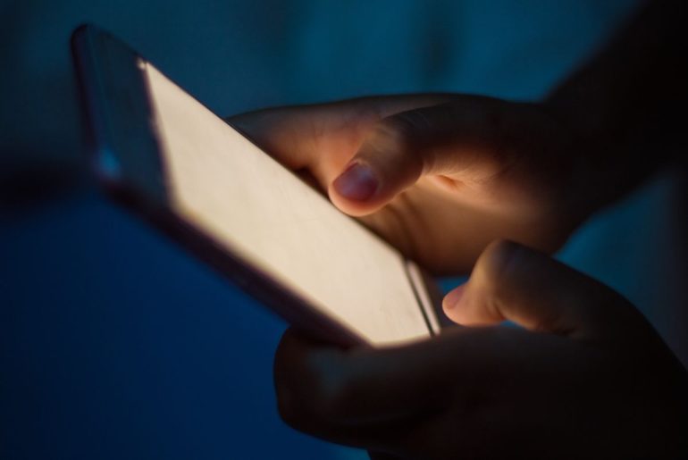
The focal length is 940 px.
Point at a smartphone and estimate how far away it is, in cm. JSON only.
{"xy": [240, 204], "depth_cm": 23.3}
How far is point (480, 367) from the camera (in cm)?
24.1
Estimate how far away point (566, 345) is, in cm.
24.6
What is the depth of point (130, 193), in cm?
19.7
